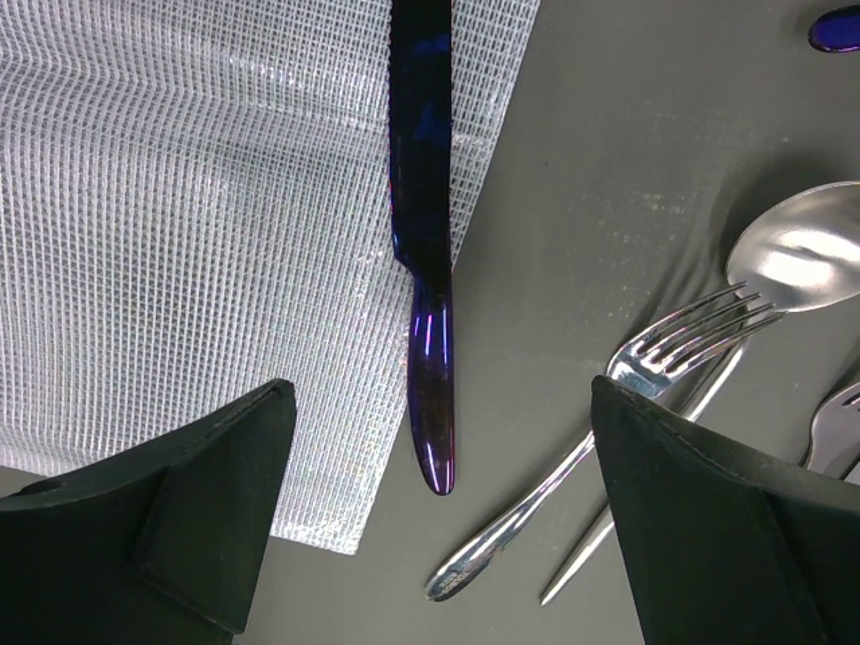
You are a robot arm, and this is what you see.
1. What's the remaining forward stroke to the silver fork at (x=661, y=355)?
approx. 3 cm
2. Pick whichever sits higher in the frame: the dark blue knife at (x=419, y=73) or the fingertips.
the dark blue knife at (x=419, y=73)
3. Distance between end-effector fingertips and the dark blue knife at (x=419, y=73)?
approx. 9 cm
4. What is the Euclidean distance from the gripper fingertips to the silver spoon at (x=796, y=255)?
approx. 12 cm
